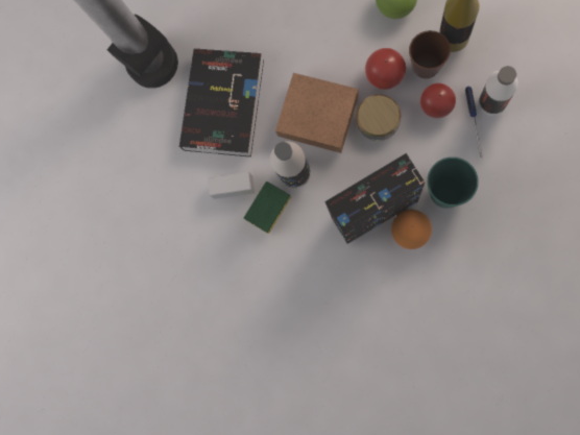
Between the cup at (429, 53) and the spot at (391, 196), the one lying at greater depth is the cup at (429, 53).
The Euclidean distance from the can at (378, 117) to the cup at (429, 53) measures 0.17 m.
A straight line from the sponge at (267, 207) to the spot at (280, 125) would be 0.16 m long.
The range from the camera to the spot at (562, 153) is 1.32 m.
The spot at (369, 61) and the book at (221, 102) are 0.30 m apart.
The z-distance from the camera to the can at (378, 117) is 1.34 m.
